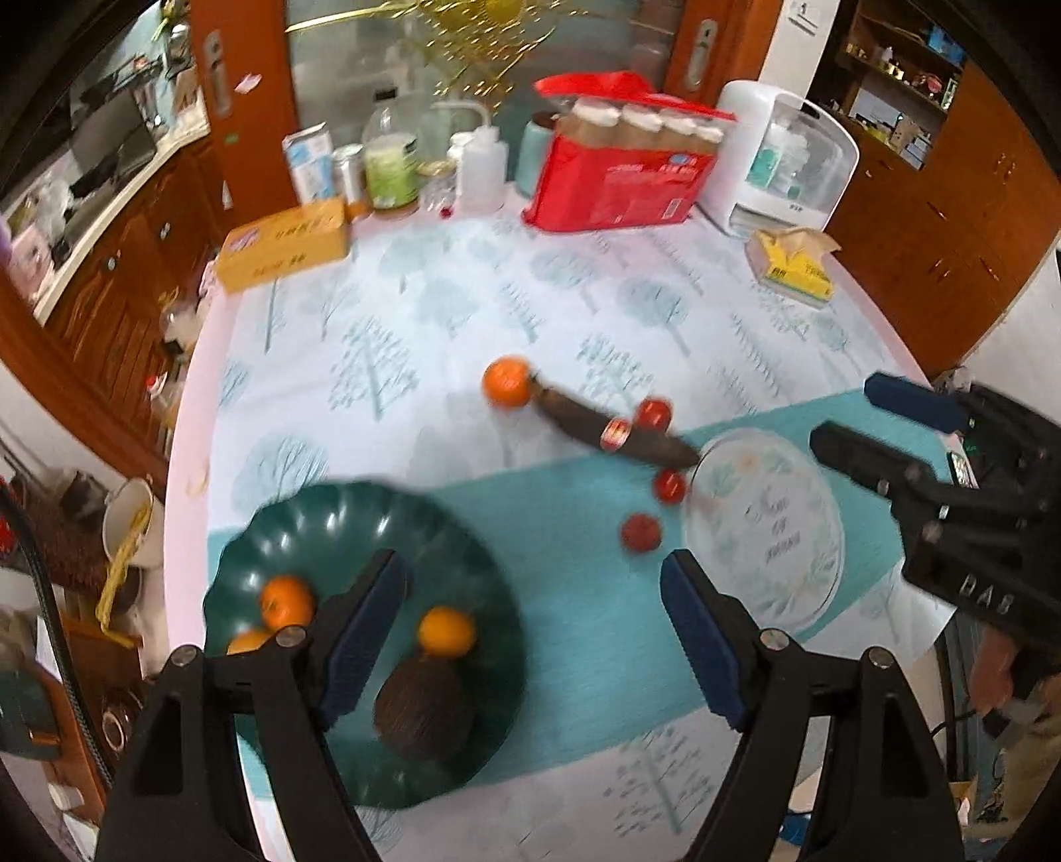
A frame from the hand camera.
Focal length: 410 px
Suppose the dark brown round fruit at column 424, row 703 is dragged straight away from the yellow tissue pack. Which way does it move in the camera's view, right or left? left
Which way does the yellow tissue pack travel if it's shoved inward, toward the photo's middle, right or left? left
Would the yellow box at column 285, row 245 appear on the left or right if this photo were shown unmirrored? left
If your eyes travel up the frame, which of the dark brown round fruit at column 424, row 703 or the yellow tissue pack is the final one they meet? the yellow tissue pack
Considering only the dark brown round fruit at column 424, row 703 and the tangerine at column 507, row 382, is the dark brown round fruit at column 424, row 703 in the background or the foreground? the foreground
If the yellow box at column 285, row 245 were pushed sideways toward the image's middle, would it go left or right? right
